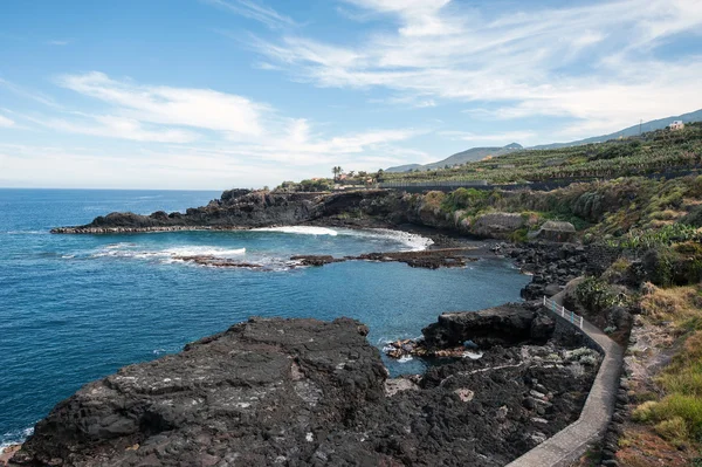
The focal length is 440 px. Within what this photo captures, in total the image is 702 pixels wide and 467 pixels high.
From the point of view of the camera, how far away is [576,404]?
17.7 m

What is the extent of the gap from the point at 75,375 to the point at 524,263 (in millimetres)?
47804

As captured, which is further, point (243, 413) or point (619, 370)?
point (619, 370)

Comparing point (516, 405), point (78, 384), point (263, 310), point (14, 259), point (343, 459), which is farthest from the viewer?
point (14, 259)

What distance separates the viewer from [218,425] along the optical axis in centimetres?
1520

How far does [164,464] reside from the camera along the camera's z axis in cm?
1324

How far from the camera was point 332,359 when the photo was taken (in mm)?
20609

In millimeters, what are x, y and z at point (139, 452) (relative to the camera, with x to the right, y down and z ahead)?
(-6524, 6759, 13727)

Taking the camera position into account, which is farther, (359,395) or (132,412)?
(359,395)

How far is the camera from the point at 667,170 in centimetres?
6475

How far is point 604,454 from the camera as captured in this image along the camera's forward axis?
12.7 meters

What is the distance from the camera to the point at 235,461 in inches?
537

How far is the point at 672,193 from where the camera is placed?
5016 centimetres

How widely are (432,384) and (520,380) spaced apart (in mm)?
4066

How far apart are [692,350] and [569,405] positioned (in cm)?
514

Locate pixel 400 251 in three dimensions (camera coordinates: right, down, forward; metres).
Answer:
(7.34, 2.59, 65.62)

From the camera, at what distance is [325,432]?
16.0 metres

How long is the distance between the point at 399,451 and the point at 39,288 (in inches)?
1703

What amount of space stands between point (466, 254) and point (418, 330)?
3228 cm

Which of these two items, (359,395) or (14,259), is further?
(14,259)

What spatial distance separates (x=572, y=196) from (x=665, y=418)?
62767 millimetres

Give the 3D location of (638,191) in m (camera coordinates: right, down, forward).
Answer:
(37.98, -5.57, 58.75)

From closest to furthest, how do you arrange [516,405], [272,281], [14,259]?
1. [516,405]
2. [272,281]
3. [14,259]
